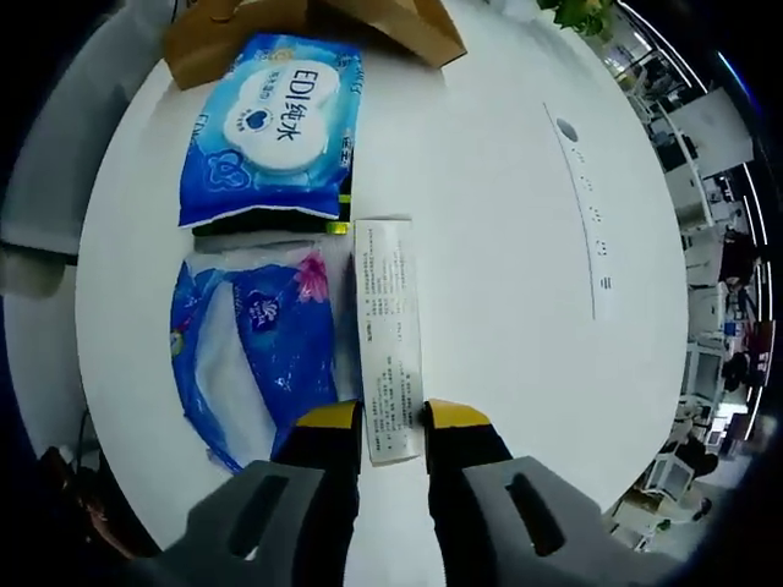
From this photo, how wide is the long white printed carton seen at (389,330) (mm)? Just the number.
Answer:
26
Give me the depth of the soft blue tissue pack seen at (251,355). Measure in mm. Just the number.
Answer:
98
